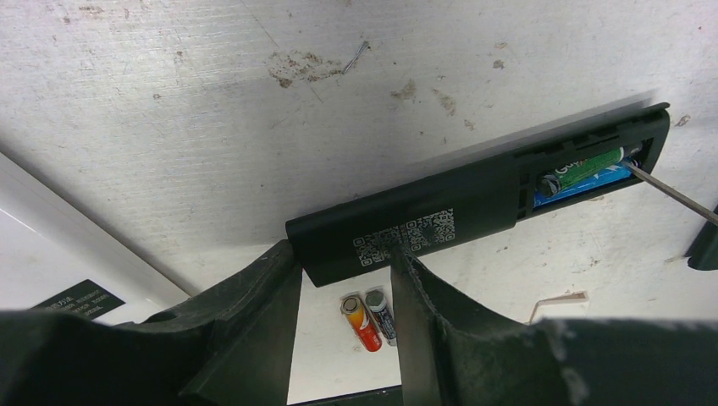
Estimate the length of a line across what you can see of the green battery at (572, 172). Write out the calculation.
Real span ≈ 3.5 cm
Edge pixels: (538, 190), (623, 147)
Span in the image = √((623 - 538)² + (190 - 147)²) = 95 px
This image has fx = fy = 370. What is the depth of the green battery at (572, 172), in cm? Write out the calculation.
Depth = focal length × real span / span in the image = 370 × 3.5 / 95 = 13.6 cm
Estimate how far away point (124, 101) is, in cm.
11.0
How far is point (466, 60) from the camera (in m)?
0.120
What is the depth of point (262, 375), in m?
0.089
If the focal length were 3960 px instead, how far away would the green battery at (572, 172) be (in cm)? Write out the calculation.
Depth = focal length × real span / span in the image = 3960 × 3.5 / 95 = 145.9 cm
